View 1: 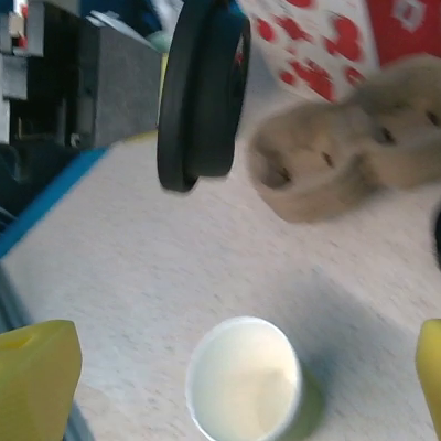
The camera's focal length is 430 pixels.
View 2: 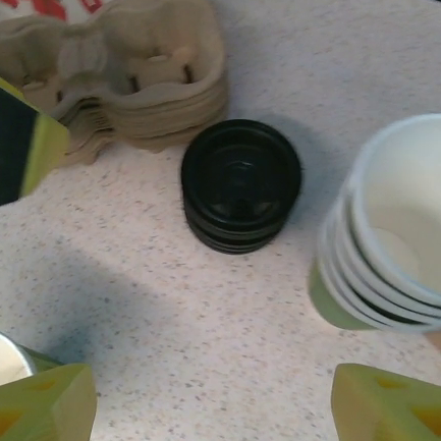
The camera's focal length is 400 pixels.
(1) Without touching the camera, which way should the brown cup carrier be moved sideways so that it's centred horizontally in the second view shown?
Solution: right
